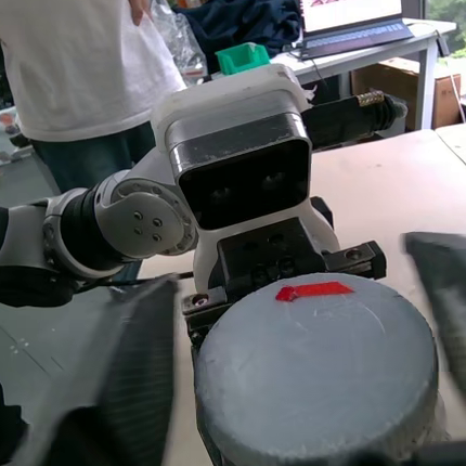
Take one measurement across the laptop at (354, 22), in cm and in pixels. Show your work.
Actual span ≈ 30.8 cm
Opposite edges: (302, 24), (402, 21)
Span in pixels = √((402 - 302)² + (24 - 21)²) = 100 px
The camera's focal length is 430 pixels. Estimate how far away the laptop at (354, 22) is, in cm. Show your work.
Distance from the camera = focal length × actual span / span in pixels = 430 × 30.8 / 100 = 132.4 cm
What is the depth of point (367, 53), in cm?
114.1
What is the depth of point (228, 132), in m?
0.130
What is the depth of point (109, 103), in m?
0.987
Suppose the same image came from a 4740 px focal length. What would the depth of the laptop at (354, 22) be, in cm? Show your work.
Distance from the camera = focal length × actual span / span in pixels = 4740 × 30.8 / 100 = 1459.9 cm
